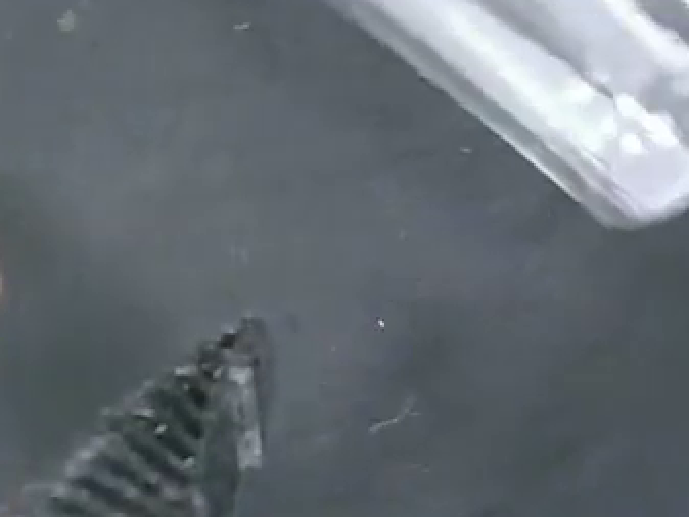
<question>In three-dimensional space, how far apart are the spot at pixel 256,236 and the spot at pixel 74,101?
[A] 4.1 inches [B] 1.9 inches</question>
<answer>[B] 1.9 inches</answer>
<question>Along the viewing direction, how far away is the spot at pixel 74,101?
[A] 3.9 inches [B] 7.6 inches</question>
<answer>[B] 7.6 inches</answer>
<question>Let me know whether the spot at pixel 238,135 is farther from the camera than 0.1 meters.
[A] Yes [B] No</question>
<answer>[A] Yes</answer>
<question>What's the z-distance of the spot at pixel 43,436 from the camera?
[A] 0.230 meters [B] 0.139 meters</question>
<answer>[A] 0.230 meters</answer>
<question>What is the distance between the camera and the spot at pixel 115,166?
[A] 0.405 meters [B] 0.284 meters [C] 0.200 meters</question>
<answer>[C] 0.200 meters</answer>
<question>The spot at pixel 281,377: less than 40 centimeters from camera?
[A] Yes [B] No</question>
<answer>[A] Yes</answer>
